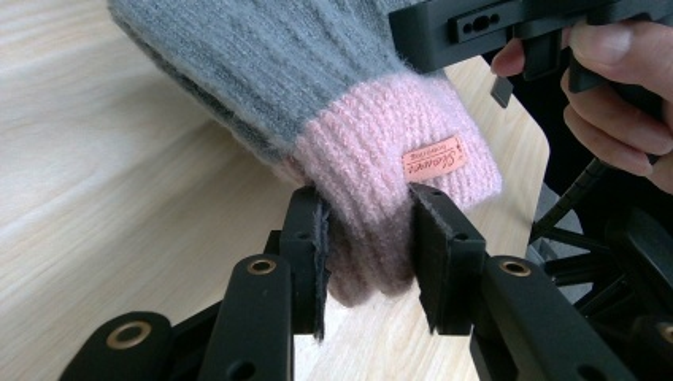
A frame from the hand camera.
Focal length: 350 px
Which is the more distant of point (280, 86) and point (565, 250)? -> I think point (565, 250).
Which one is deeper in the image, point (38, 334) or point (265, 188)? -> Point (265, 188), it's more distant.
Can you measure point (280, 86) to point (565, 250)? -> Roughly 173.1 centimeters.
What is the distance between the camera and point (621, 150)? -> Depth: 16.3 centimeters.
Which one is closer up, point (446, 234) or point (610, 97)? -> It looks like point (446, 234) is nearer.
